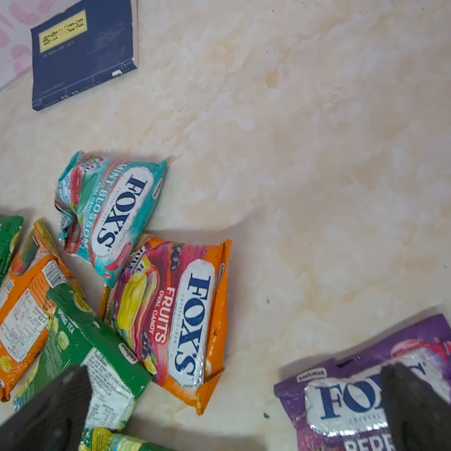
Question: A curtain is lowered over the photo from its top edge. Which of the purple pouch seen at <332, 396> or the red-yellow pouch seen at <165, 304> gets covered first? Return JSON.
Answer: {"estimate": "the red-yellow pouch"}

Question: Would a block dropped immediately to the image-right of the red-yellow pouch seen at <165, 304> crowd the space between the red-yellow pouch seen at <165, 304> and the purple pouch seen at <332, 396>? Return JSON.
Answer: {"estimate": "yes"}

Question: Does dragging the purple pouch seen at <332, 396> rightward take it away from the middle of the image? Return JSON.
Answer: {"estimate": "yes"}

